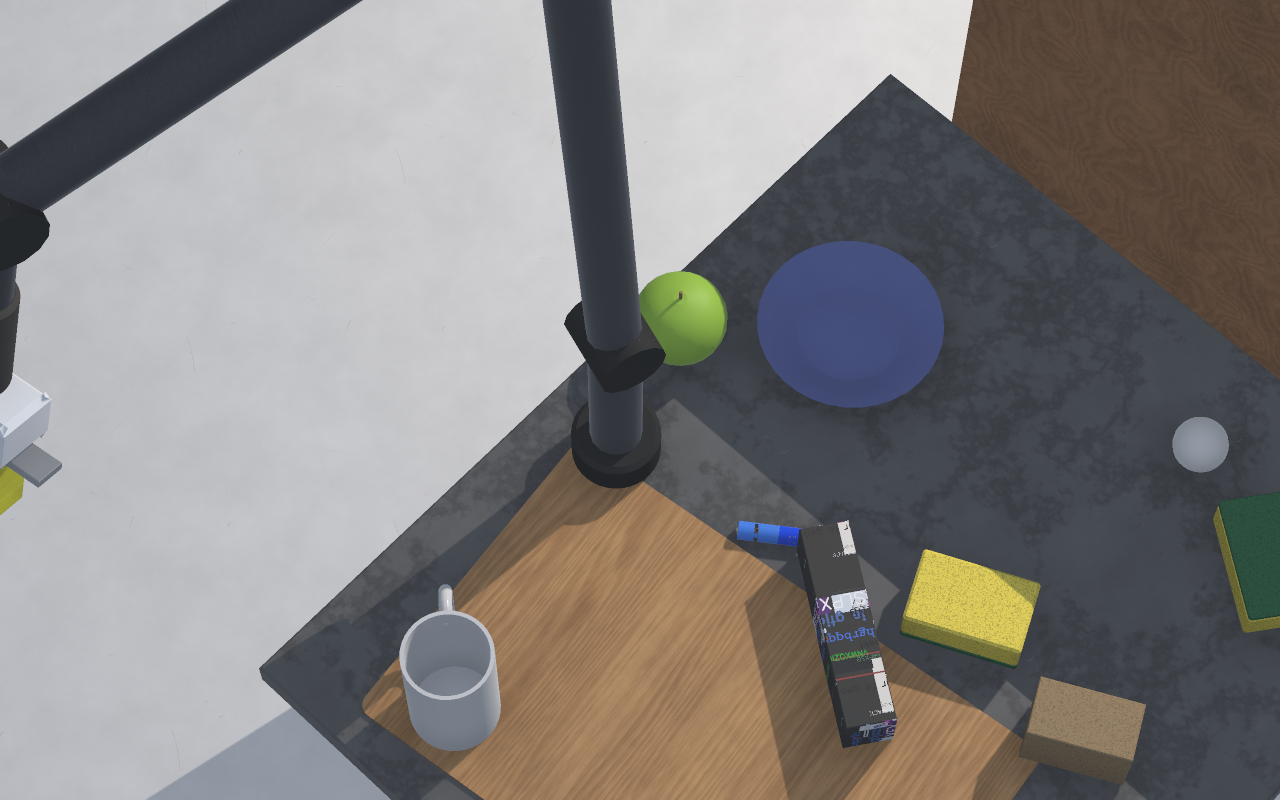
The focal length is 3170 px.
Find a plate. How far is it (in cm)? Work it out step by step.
Pixel: (850, 324)
Edge pixels: (757, 324), (943, 324)
Size in the image = 943 - 757 = 186 px
True size: about 14.6 cm
Distance = focal length * true size / size in the image = 3170 * 14.6 / 186 = 248.8 cm
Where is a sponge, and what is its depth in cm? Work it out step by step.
Pixel: (969, 609)
Edge pixels: (911, 591), (1028, 626)
Size in the image = sqrt((1028 - 911)^2 + (626 - 591)^2) = 122 px
True size: about 9.0 cm
Distance = focal length * true size / size in the image = 3170 * 9.0 / 122 = 233.9 cm
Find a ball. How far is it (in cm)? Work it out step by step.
Pixel: (1200, 444)
Edge pixels: (1172, 444), (1228, 444)
Size in the image = 1228 - 1172 = 56 px
True size: about 4.2 cm
Distance = focal length * true size / size in the image = 3170 * 4.2 / 56 = 237.8 cm
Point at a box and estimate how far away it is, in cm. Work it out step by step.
Pixel: (846, 634)
Edge pixels: (821, 525), (871, 742)
Size in the image = sqrt((871 - 821)^2 + (742 - 525)^2) = 223 px
True size: about 16.8 cm
Distance = focal length * true size / size in the image = 3170 * 16.8 / 223 = 238.8 cm
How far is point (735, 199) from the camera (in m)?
3.268
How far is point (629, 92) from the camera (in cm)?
332.3
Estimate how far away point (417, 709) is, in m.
2.293
